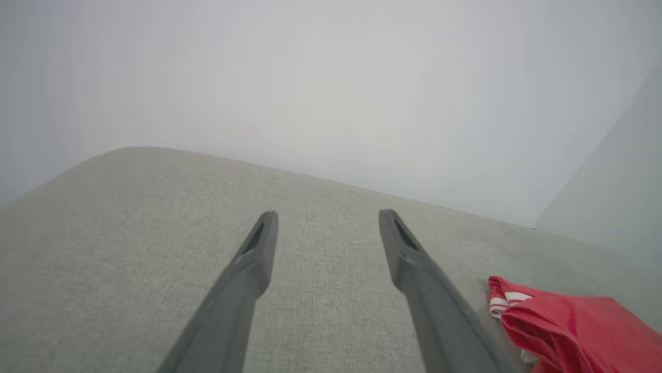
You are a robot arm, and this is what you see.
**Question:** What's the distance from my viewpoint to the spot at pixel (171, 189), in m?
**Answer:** 0.323 m

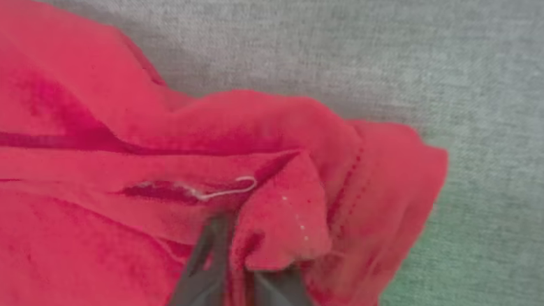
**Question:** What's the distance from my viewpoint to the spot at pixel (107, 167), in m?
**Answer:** 0.108 m

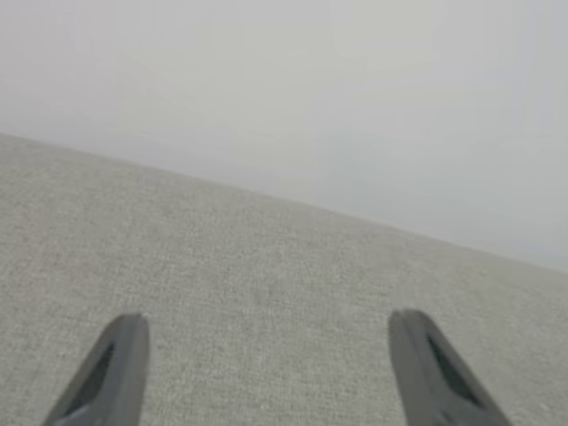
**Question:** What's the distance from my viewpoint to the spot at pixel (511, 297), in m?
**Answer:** 0.356 m

